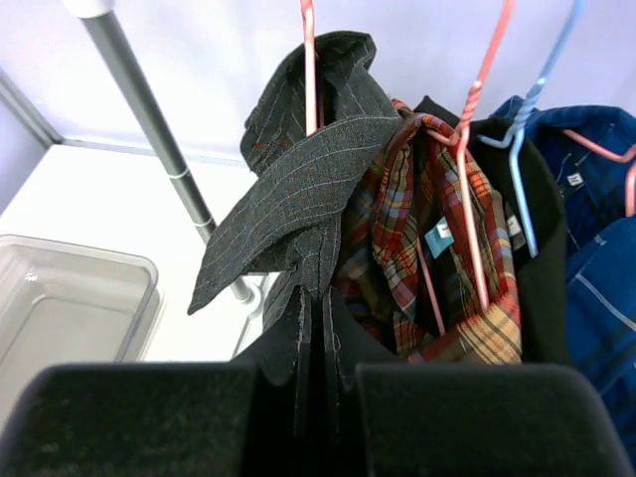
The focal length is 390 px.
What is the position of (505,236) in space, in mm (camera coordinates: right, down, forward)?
(104, -4, 219)

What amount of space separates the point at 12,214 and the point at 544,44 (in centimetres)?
95.1

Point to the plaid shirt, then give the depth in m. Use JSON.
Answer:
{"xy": [397, 229], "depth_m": 0.328}

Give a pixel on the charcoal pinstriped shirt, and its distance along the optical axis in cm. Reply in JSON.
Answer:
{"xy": [297, 189], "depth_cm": 14.2}

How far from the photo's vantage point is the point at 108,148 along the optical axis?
83.8 centimetres

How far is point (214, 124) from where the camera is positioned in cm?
74.1

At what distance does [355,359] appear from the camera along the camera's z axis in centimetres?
8.0

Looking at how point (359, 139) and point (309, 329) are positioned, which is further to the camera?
point (359, 139)

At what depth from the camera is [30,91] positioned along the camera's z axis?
0.756 m

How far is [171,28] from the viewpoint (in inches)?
22.70

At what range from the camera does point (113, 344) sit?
0.613 metres

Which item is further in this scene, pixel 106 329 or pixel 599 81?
pixel 106 329

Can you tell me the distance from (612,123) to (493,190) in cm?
8.3

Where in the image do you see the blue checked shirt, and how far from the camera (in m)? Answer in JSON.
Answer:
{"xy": [596, 248], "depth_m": 0.213}

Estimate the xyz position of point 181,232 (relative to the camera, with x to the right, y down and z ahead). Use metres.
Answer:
(-0.262, -0.020, 0.723)

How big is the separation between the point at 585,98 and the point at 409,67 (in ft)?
0.836

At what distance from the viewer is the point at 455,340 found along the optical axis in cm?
21.1

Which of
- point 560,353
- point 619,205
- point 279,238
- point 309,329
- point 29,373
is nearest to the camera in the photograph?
point 309,329

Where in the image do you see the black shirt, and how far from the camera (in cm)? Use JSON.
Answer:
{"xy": [542, 229], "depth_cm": 21.2}

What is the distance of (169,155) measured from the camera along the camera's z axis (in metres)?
0.335

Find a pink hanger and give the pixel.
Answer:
(307, 61)

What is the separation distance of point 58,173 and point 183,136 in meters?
0.280
